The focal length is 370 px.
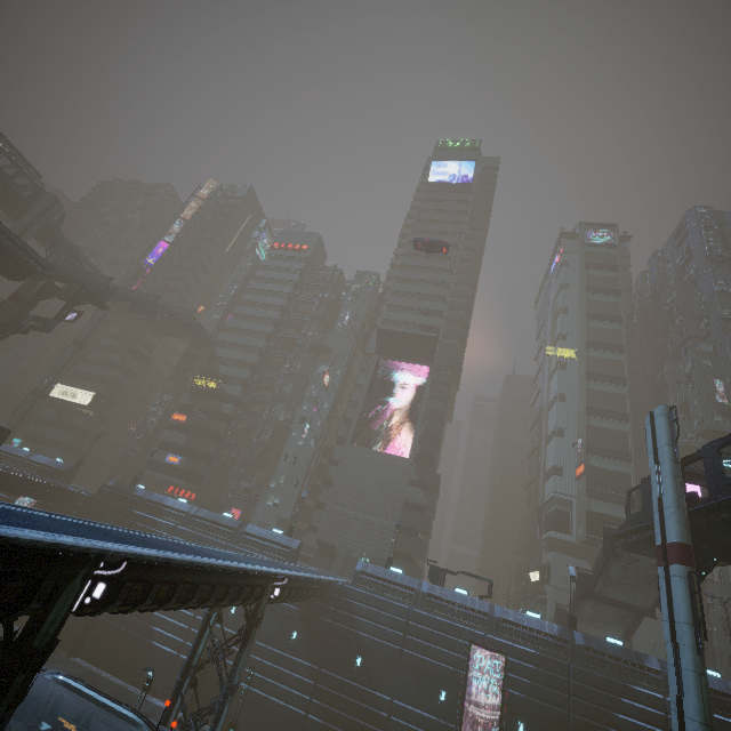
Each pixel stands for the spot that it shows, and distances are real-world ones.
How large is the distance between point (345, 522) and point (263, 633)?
617 inches

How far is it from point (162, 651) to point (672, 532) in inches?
1530

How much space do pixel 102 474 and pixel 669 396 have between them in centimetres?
9648

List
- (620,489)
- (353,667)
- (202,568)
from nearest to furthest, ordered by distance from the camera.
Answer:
(202,568) < (353,667) < (620,489)

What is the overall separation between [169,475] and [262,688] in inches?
1201

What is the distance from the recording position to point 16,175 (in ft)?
157

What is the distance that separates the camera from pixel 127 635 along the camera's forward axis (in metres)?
32.2

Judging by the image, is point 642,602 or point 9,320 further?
point 9,320

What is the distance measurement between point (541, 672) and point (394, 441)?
43.7 m

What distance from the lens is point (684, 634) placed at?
56.2ft

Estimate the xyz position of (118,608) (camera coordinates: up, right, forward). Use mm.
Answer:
(-7232, -7368, 10891)

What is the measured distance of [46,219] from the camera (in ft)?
166

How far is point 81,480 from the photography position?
200 feet

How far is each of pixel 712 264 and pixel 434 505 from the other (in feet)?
200

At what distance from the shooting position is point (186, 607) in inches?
579

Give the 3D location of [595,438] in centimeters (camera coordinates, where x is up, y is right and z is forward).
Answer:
(-1021, 3241, 5147)

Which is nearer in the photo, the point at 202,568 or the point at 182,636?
the point at 202,568

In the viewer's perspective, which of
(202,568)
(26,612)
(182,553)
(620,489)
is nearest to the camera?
(26,612)

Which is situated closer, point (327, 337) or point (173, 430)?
point (173, 430)

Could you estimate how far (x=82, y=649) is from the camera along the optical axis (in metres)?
32.4

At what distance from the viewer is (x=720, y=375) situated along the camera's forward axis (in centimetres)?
5206

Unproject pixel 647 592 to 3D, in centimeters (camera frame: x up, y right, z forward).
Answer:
(-1851, 2299, 2984)

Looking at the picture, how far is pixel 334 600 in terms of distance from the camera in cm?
3131
